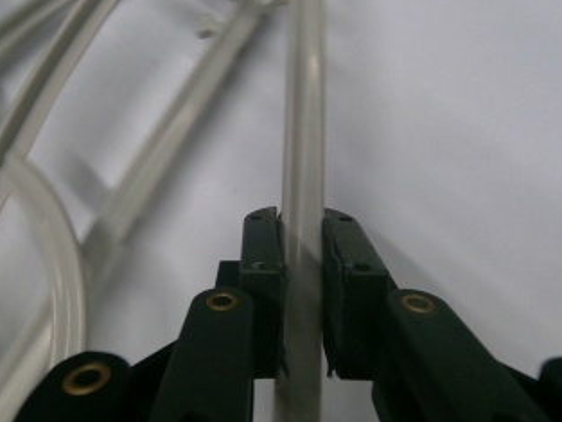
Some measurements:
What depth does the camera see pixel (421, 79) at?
15.8 cm
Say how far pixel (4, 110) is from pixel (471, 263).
18.3 cm
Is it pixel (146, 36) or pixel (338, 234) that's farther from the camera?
pixel (146, 36)
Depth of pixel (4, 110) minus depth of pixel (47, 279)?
3.5 cm
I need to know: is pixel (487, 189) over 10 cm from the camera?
yes
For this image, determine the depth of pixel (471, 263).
13.4 cm
